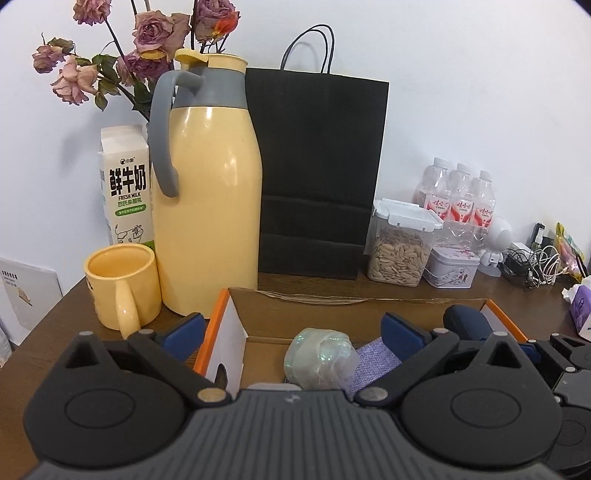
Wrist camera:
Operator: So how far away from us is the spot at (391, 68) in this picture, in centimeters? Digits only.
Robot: 42.8
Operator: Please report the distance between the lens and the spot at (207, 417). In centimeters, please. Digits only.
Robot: 5.0
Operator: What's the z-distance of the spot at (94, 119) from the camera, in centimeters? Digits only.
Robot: 45.0
